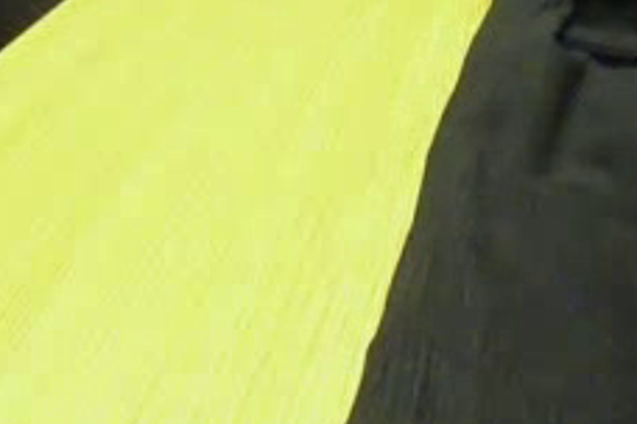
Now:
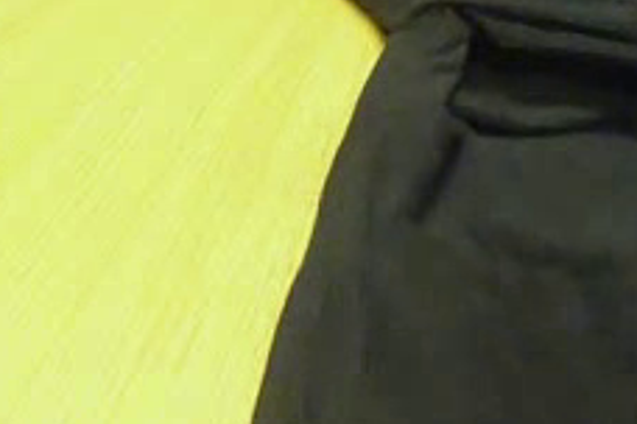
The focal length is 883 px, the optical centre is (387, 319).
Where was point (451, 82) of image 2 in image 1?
[562, 17]
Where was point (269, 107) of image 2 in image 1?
[378, 77]
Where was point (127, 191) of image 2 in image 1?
[242, 177]
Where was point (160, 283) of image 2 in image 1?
[286, 264]
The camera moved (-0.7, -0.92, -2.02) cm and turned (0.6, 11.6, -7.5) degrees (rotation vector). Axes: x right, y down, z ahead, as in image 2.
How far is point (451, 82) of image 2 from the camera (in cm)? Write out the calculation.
Same point in image 1: (562, 17)
Lens distortion: too large to triangulate
Depth ~ 32.3 cm
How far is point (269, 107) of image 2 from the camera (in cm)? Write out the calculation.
Same point in image 1: (378, 77)
Lens distortion: too large to triangulate
Depth ~ 33.8 cm
